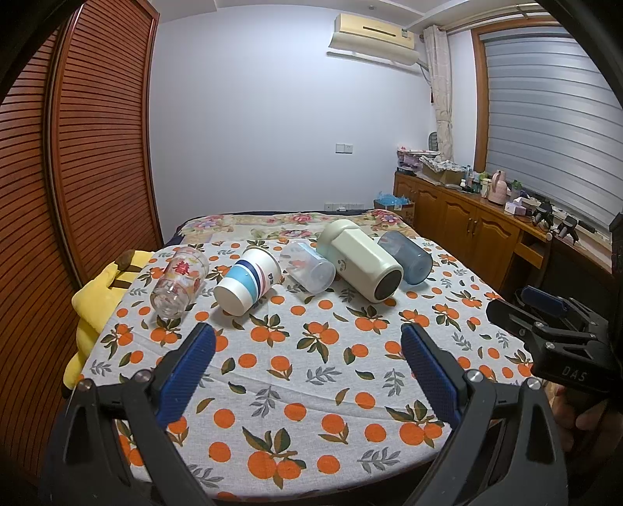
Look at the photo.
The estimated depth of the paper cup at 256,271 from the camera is 31.2 centimeters.
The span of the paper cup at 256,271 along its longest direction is 10.1 centimeters.
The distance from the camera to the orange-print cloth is 20.3 centimeters.
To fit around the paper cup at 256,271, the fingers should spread 5.5 centimeters.
